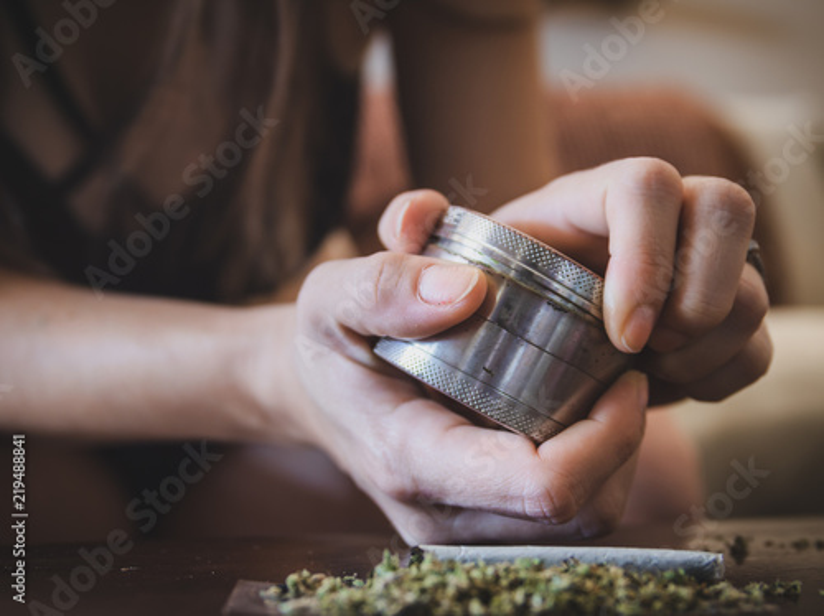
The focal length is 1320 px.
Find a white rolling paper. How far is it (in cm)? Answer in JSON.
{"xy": [587, 555], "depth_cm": 40.6}
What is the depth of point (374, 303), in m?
0.404
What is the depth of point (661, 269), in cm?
41.0
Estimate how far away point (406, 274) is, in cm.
40.3
